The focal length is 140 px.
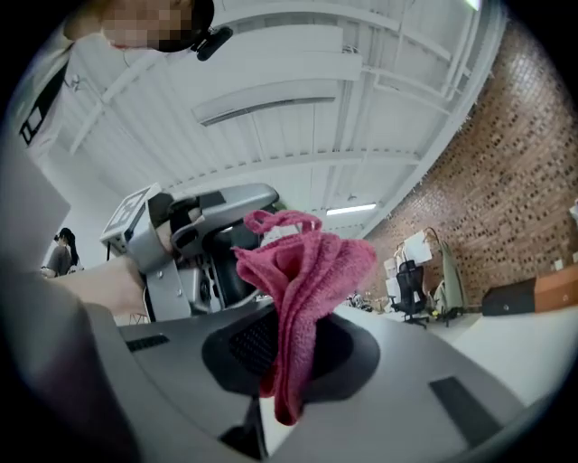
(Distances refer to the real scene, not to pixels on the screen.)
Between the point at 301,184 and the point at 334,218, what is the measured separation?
1986 mm

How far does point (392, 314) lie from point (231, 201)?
4046 millimetres

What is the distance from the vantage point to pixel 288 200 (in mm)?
3059

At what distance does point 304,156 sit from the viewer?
196.0cm

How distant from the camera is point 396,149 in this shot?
1888mm

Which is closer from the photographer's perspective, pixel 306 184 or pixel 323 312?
pixel 323 312

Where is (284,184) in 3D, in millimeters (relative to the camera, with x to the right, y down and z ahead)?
(-147, -918, 2557)

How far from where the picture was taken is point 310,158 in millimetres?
1943

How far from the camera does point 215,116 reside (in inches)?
39.55

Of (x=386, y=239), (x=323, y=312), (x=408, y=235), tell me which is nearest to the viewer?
(x=323, y=312)

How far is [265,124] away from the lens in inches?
57.40

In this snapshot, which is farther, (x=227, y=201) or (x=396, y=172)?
(x=396, y=172)

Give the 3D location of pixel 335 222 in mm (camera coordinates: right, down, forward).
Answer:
(1438, -306, 4412)

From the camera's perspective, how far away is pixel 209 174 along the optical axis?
2013 millimetres

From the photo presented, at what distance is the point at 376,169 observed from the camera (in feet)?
7.58

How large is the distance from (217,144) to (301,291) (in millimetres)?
2228

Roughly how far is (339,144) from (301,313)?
2.37 meters

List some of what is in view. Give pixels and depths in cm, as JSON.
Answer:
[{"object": "red cloth", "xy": [306, 271], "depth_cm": 8.0}]
